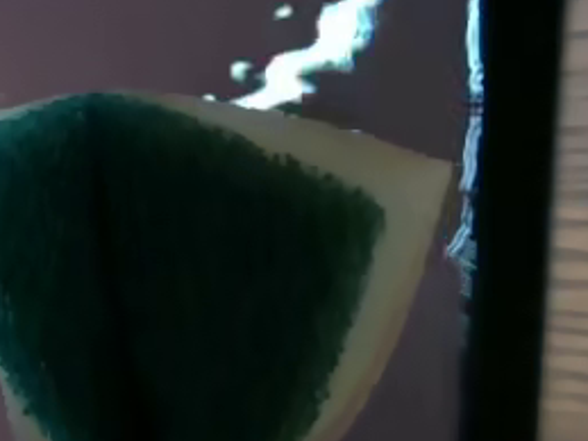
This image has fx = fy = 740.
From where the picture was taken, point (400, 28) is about 22 cm away.
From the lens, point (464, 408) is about 23 cm away.
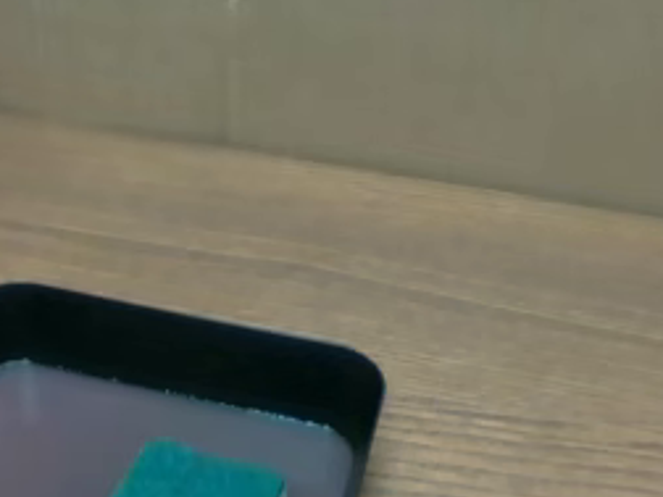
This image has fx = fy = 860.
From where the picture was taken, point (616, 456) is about 38 cm away.
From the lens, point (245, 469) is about 31 cm away.
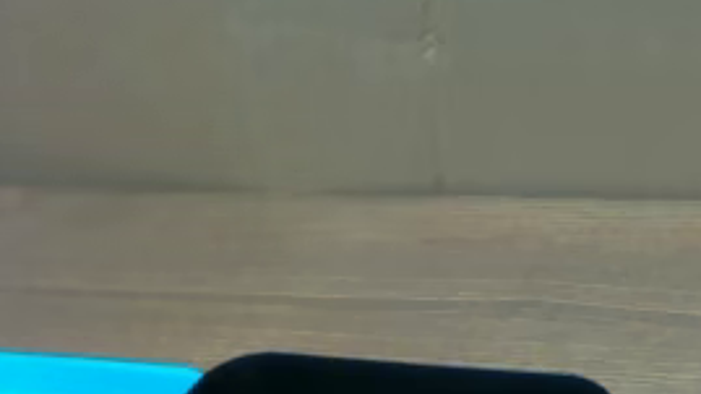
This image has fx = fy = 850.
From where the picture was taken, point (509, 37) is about 59 cm away.
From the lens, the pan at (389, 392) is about 38 cm away.
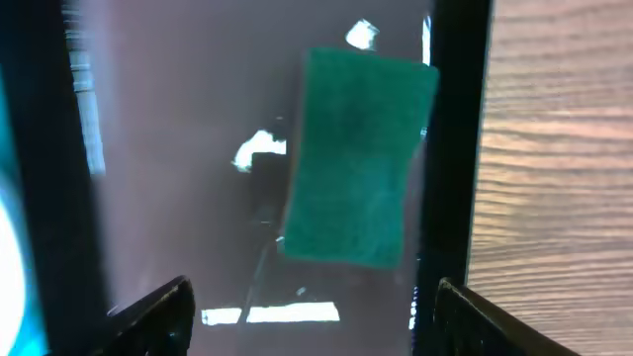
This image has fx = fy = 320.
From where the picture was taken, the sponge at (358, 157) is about 14 cm away.
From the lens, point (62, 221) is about 15 cm away.
